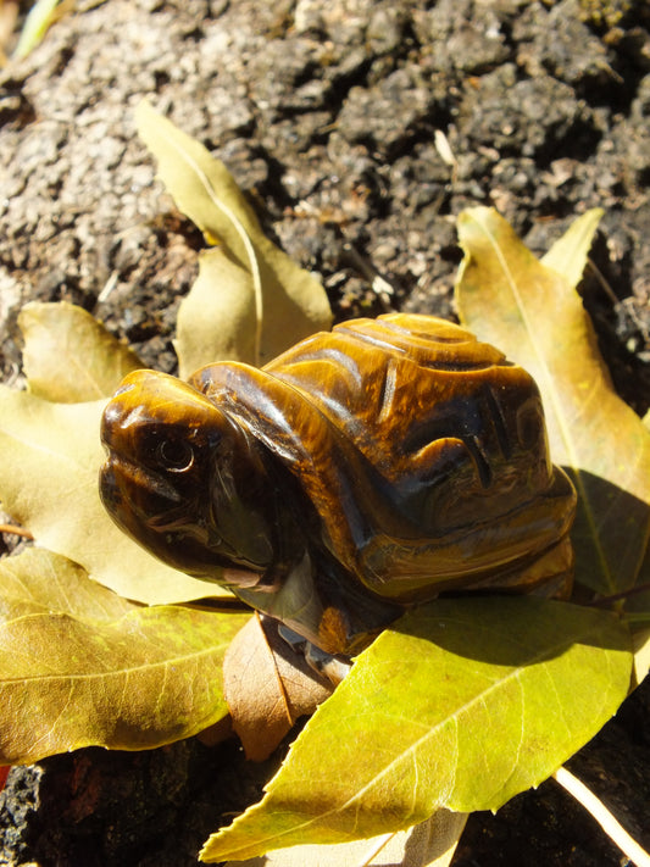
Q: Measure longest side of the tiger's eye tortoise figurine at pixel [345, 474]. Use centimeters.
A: 4.4 centimeters
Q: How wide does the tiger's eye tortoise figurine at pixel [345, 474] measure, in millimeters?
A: 31 millimeters
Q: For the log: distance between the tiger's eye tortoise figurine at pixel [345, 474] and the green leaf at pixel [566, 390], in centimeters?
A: 4.2 centimeters
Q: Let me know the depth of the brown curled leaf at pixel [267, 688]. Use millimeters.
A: 137 millimeters
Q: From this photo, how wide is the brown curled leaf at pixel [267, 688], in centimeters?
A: 1.1 centimeters
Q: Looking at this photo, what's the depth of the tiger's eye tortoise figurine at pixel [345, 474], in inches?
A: 4.8 inches
